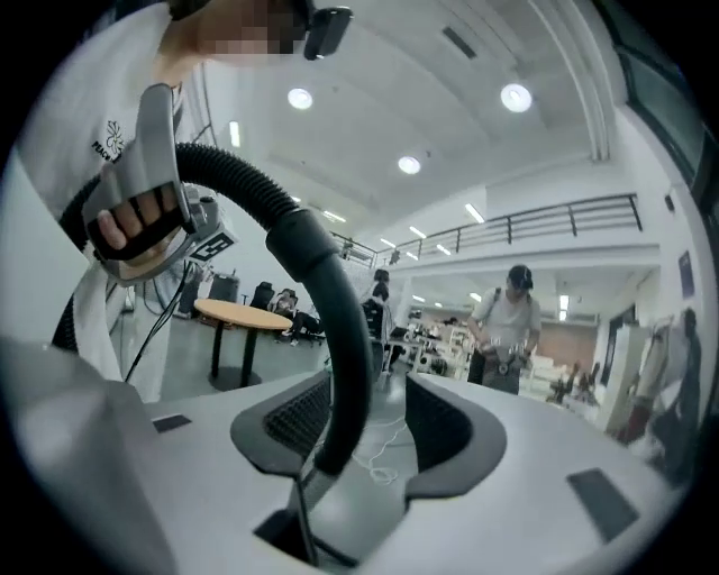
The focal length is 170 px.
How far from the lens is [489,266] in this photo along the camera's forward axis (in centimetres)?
294.7

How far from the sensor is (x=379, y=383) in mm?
2533

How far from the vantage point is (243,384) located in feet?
4.45

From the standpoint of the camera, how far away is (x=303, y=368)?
240.5cm
